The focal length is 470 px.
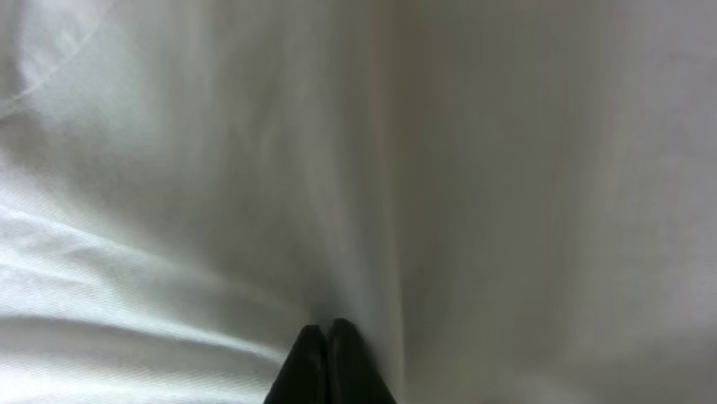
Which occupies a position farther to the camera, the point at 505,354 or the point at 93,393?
the point at 93,393

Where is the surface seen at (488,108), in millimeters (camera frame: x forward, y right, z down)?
(97, 26, -19)

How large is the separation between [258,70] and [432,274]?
59 mm

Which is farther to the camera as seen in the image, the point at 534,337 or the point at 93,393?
the point at 93,393

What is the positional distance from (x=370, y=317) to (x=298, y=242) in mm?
23

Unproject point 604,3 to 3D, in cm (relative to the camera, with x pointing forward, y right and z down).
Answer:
(8.9, 4.6, -3.7)

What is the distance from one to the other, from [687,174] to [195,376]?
115 millimetres

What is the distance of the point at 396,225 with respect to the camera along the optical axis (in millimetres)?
101

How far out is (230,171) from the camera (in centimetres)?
10.7

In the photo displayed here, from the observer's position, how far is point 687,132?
9.0 centimetres

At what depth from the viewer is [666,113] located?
9.1cm

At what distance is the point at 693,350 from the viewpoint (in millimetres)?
95

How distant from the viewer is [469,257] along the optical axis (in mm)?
99

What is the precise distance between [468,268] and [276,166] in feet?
0.155

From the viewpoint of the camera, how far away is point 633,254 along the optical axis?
0.094 meters

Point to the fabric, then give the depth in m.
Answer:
(372, 105), 0.100 m

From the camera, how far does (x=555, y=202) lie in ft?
0.316
